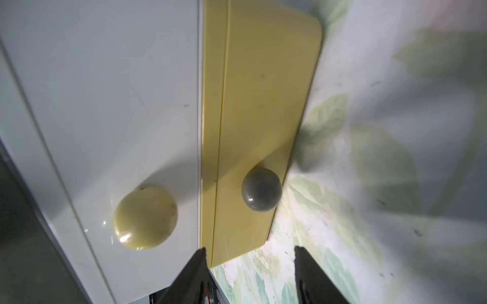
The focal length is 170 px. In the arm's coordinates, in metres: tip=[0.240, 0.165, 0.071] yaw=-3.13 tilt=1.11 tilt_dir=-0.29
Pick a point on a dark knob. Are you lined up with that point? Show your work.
Dark knob: pixel (261, 193)
Going straight down, the gripper lands at: (322, 226)
Offset right in the image ≈ -0.017 m
Offset up in the image ≈ 0.023 m
Image right, in the arm's axes = (cos(yaw), sin(yaw)) = (cos(-3.13), sin(-3.13)) = (-1.000, -0.012)
Image up, in the arm's axes = (-sin(yaw), cos(yaw)) = (0.012, -1.000)
Move = offset right × image right + offset up × image up = -0.017 × (-1.000, -0.012) + 0.023 × (0.012, -1.000) = (0.017, -0.023) m
Goal = tip + move = (0.240, 0.165) + (0.017, -0.023) = (0.257, 0.142) m
Length of the move = √(0.017² + (-0.023)²) = 0.029 m
Lined up (within 0.02 m)? 0.029 ≥ 0.02, so no
